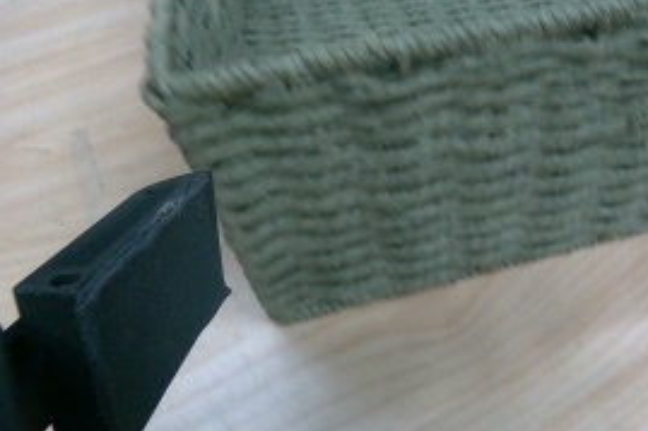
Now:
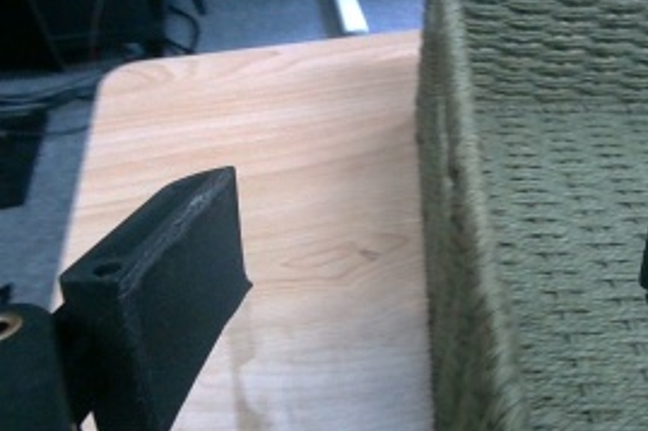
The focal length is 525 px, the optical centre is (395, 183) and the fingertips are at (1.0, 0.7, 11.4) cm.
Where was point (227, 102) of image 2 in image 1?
[54, 15]
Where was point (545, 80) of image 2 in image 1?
out of view
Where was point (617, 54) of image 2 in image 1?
out of view
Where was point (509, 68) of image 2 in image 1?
out of view
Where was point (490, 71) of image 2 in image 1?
out of view
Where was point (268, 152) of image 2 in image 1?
[100, 47]
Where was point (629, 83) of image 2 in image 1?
out of view
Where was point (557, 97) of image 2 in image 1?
out of view
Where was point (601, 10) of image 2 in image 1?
out of view
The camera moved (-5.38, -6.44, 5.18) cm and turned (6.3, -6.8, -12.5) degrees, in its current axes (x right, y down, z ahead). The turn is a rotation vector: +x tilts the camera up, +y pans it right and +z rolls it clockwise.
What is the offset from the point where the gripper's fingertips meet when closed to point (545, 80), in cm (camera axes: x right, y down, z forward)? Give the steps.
Same point in image 1: out of view, so can't triangulate
Estimated depth: about 31.3 cm
Right of the camera = (x - centre x) * depth / focal length = (545 - 395) * 31.3 / 525 = 8.9 cm
Down from the camera = (y - centre y) * depth / focal length = (80 - 183) * 31.3 / 525 = -6.1 cm
Offset = (right, down, depth) - fingertips = (8.9, -6.1, 31.3) - (1.0, 0.7, 11.4) = (7.9, -6.8, 19.9) cm
If I closed now, would that point be between the fingertips? no
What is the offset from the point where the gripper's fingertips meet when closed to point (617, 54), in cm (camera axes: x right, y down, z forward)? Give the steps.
Same point in image 1: out of view, so can't triangulate
Estimated depth: about 30.1 cm
Right of the camera = (x - centre x) * depth / focal length = (617 - 395) * 30.1 / 525 = 12.7 cm
Down from the camera = (y - centre y) * depth / focal length = (54 - 183) * 30.1 / 525 = -7.4 cm
Offset = (right, down, depth) - fingertips = (12.7, -7.4, 30.1) - (1.0, 0.7, 11.4) = (11.7, -8.1, 18.7) cm
If I closed now, would that point be between the fingertips? no
